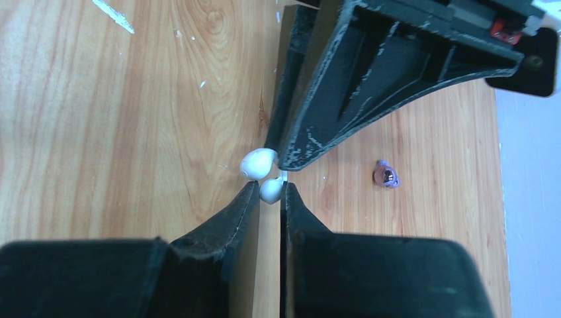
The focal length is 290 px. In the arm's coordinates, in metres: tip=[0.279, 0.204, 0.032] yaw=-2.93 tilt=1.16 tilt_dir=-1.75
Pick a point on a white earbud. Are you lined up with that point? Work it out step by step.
White earbud: pixel (256, 165)
Where the gripper would land if lowered vertically: (244, 192)
Gap right in the picture ≈ -0.006 m (as if seen from straight overhead; perspective puts the point's pixel right of the landing spot)
Gap up in the picture ≈ 0.014 m
Picture right, in the arm's axes = (cos(yaw), sin(yaw)) = (cos(-2.93), sin(-2.93)) = (-0.978, -0.210)
Picture up, in the arm's axes = (-sin(yaw), cos(yaw)) = (0.210, -0.978)
Move = gap right × picture right + gap up × picture up = -0.006 × (-0.978, -0.210) + 0.014 × (0.210, -0.978) = (0.009, -0.012) m
New position = tip + move = (0.279, 0.204) + (0.009, -0.012) = (0.288, 0.192) m
Length of the move = √(0.009² + (-0.012)²) = 0.015 m
Lined up (within 0.02 m)? 0.015 < 0.02, so yes
